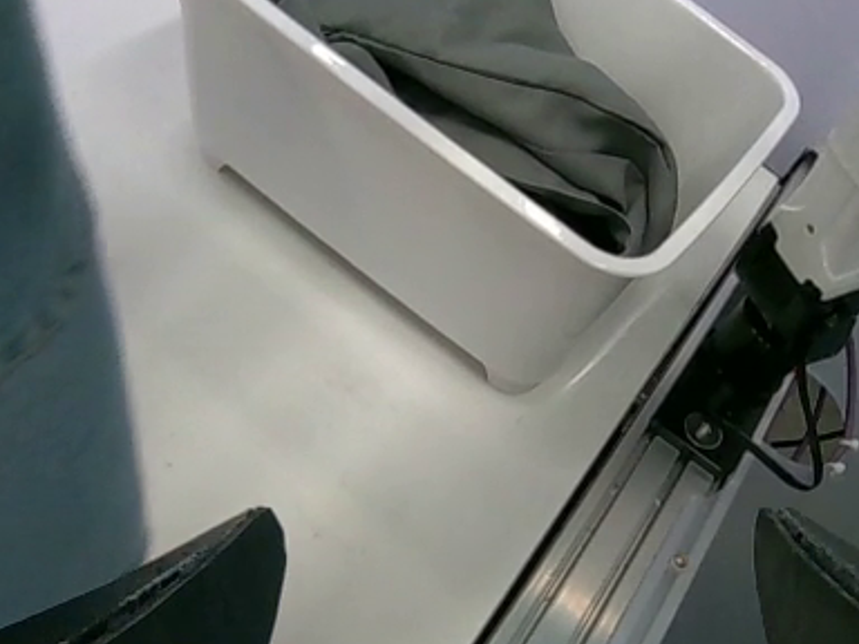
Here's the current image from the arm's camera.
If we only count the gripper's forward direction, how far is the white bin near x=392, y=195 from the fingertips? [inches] 13.4
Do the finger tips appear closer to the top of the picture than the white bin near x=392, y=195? no
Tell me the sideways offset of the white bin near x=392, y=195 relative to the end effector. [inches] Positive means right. -3.6
